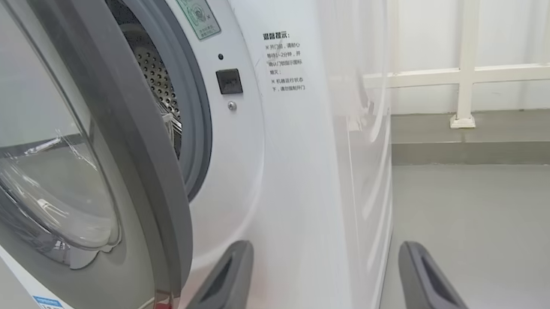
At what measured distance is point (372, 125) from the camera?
0.545 metres

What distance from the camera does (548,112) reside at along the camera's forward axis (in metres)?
1.190

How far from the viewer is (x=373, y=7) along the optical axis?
533 mm

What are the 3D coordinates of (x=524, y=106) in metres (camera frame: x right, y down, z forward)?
(0.882, -0.176, 1.264)

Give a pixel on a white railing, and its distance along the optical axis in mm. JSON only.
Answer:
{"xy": [473, 64], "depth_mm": 1156}

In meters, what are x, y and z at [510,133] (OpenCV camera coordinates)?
(0.735, -0.073, 1.107)

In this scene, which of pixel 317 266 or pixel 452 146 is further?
pixel 452 146

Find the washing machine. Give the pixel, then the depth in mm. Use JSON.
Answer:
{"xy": [314, 184], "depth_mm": 369}

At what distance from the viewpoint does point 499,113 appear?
1.271 m

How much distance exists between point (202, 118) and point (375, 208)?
0.325 metres

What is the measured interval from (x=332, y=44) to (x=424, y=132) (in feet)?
3.267

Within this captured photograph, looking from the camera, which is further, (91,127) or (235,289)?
(91,127)

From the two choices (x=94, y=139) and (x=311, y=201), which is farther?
(x=311, y=201)

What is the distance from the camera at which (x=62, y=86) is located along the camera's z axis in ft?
0.745

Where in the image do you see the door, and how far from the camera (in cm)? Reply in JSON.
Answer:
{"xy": [134, 171], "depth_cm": 24.4}

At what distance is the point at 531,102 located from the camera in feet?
4.100

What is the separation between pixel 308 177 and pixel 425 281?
28.4cm

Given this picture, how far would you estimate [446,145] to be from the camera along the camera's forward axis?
44.49 inches

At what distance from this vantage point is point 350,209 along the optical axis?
407mm

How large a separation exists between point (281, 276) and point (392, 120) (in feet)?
3.526
